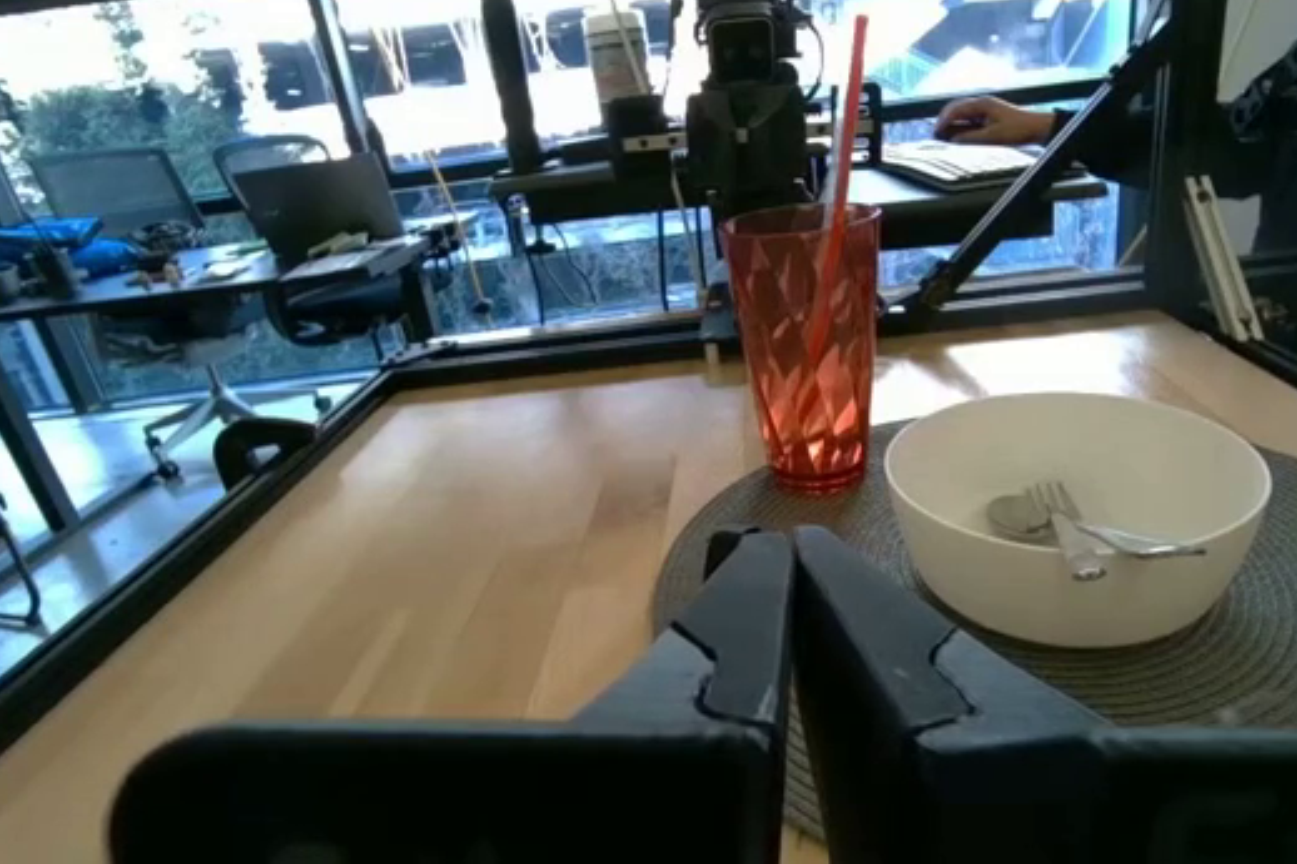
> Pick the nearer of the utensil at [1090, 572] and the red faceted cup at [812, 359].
The utensil.
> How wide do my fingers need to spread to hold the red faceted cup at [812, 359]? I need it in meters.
0.072 m.
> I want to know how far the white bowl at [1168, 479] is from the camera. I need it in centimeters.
37.6 cm.
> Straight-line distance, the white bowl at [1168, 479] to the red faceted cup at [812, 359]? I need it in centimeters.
18.4 cm.
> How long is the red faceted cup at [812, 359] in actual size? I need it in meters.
0.169 m.
